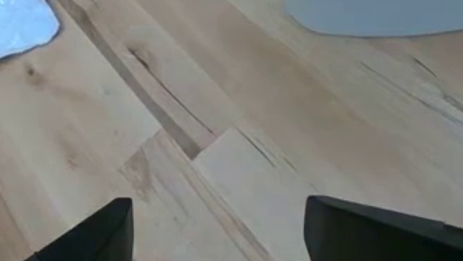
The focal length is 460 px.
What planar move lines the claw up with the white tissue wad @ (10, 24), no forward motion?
Left: 0.144 m and up: 0.011 m

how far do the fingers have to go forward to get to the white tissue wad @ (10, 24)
0.274 m

